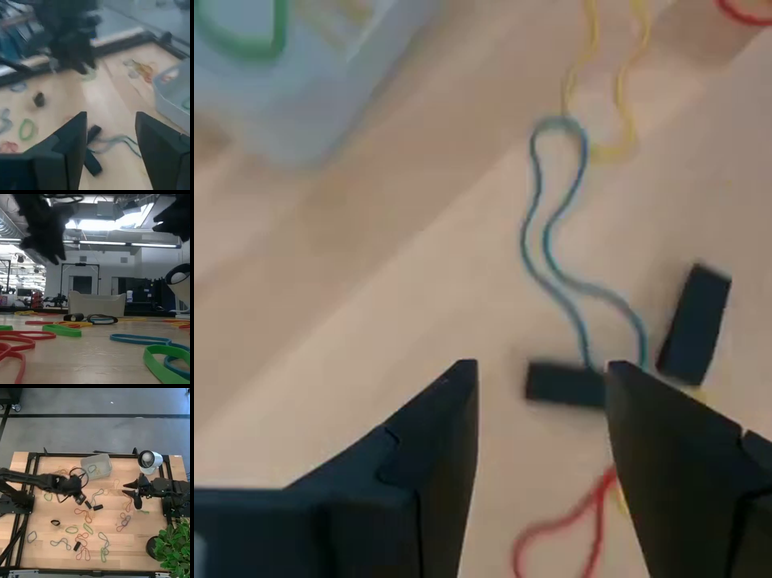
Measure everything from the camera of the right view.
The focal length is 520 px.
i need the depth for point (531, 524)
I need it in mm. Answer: Approx. 234 mm.
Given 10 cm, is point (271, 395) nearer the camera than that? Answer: Nope.
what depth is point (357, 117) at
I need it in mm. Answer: Approx. 262 mm.
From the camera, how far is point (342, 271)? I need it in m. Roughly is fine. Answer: Approx. 0.25 m.
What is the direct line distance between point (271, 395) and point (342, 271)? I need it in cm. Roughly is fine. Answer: Approx. 6 cm.
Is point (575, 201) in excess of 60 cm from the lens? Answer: Nope.
